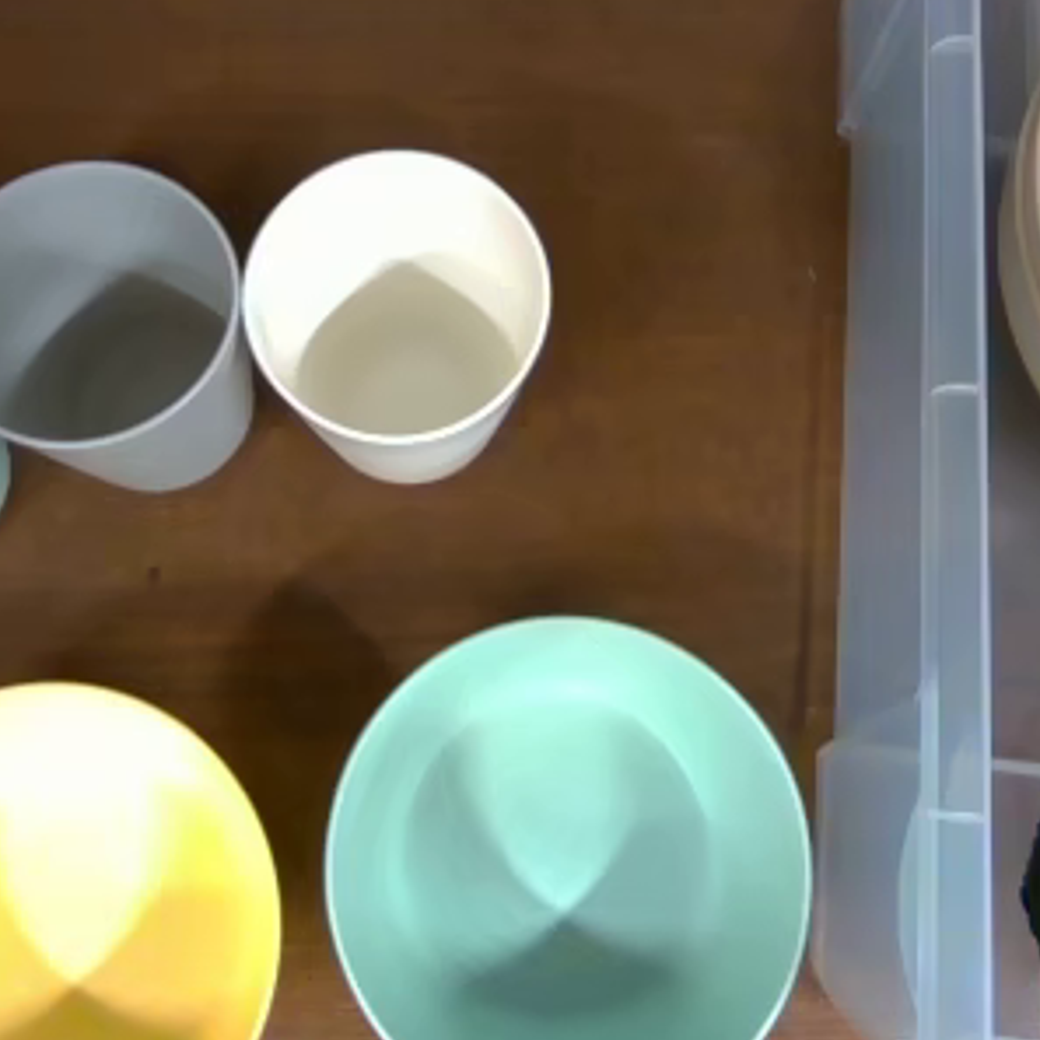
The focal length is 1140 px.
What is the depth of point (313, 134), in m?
0.392
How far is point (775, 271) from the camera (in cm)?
38.0
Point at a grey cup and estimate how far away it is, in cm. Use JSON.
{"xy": [96, 320], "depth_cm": 34.5}
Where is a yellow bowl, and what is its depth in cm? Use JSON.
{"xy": [61, 884], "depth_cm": 31.7}
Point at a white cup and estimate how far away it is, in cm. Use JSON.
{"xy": [393, 313], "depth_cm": 35.8}
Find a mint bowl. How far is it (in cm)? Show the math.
Location: (569, 842)
Edge pixels: (327, 843), (807, 843)
Apparent span = 807 - 327 = 480 px
Physical span ~ 12.3 cm
Depth = focal length * physical span / apparent span = 1140 * 12.3 / 480 = 29.2 cm
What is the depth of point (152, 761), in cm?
31.3
